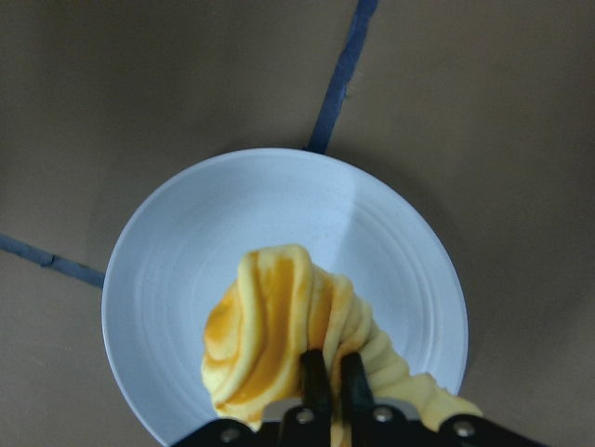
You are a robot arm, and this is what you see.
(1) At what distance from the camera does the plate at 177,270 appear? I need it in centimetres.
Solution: It's roughly 25.5 centimetres from the lens.
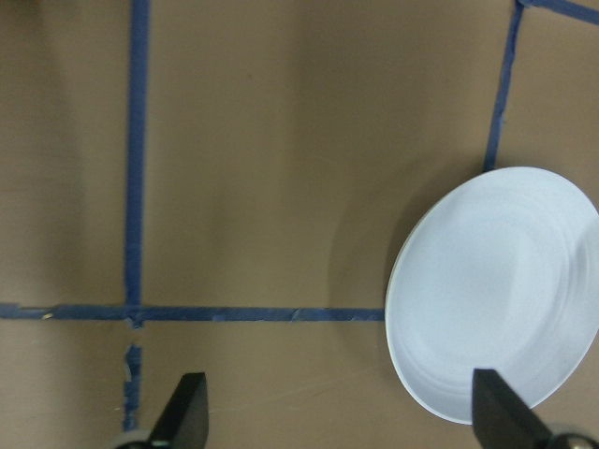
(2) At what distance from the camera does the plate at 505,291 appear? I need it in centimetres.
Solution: It's roughly 37.6 centimetres from the lens.
